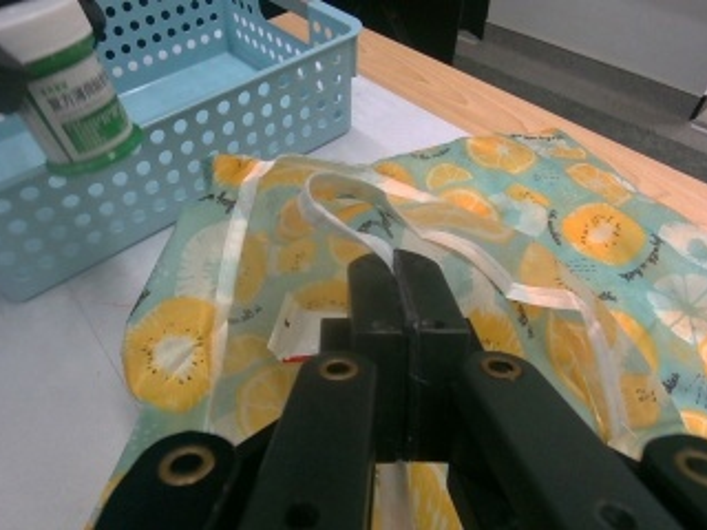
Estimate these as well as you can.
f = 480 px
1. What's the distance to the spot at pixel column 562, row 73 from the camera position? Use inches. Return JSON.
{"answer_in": 64.3}
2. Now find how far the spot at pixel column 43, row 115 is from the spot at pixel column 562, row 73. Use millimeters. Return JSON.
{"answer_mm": 1783}
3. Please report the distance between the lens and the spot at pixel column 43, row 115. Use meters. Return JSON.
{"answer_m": 0.168}
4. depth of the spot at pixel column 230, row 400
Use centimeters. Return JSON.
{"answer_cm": 17.6}
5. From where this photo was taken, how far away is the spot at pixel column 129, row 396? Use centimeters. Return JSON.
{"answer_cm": 24.9}
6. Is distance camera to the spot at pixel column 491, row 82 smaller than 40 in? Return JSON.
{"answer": false}
